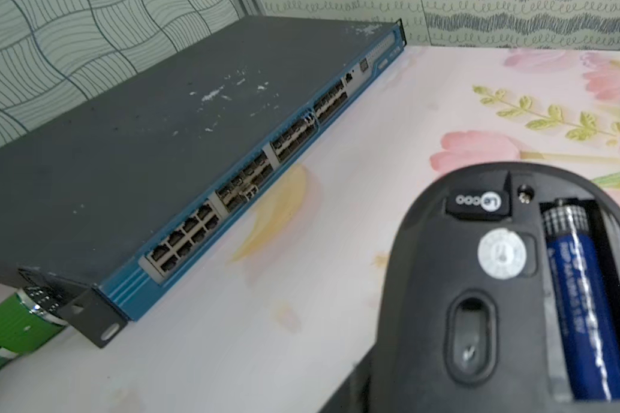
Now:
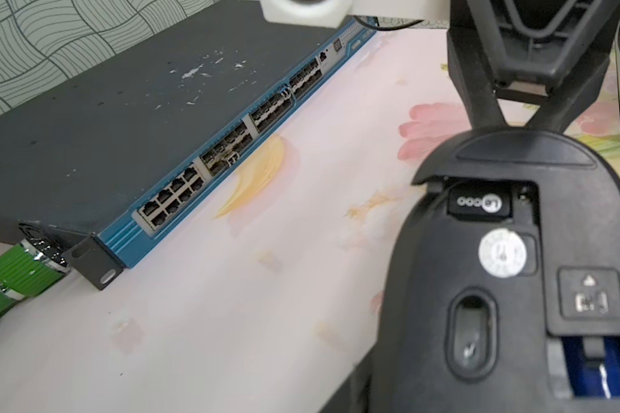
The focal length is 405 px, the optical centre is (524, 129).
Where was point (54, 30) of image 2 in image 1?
[75, 49]
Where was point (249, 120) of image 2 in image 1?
[269, 149]
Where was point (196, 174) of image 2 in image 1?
[211, 212]
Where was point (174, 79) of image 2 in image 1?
[194, 102]
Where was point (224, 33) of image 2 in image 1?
[248, 50]
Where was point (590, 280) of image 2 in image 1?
moved
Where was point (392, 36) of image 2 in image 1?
[420, 55]
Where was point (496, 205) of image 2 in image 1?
moved
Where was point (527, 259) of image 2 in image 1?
moved
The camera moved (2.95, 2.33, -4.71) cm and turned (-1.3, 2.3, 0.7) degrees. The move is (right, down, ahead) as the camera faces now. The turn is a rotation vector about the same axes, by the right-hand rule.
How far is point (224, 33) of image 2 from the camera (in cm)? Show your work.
Match in image 1: (248, 50)
Lens distortion: small
With the camera's turn undone = (248, 50) rotated by (1.3, -2.3, -0.7) degrees = (221, 42)
Shift in y = 42 − 33 = 9 px, too small to triangulate
Estimated depth ≈ 60.5 cm
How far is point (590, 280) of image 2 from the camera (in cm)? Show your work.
Match in image 1: it moved, so can't triangulate
Estimated depth ≈ 7.8 cm
